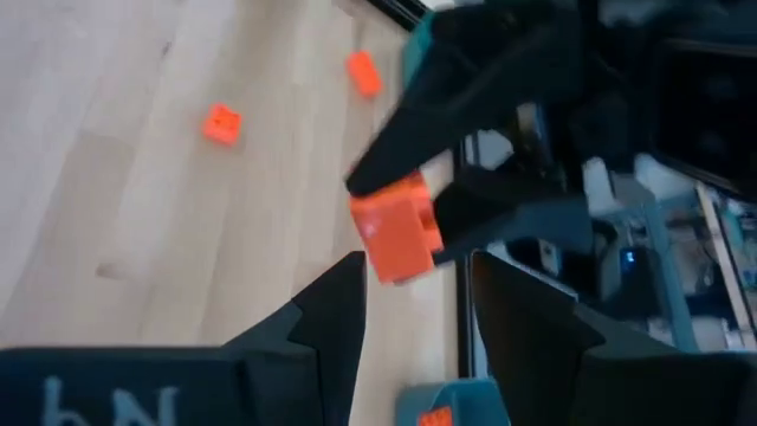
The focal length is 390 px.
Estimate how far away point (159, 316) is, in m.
0.35
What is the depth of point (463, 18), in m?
0.14
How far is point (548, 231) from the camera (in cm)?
15.8
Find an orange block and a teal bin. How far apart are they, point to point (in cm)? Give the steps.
Orange block: at (361, 69), depth ≈ 60.1 cm
Teal bin: at (468, 395), depth ≈ 54.6 cm
Offset in the image plane ≈ 51.0 cm
Depth offset = 60.1 - 54.6 = 5.5 cm
Total distance = √(offset in the image plane² + depth offset²) = √(51.0² + 5.5²) = 51.3 cm
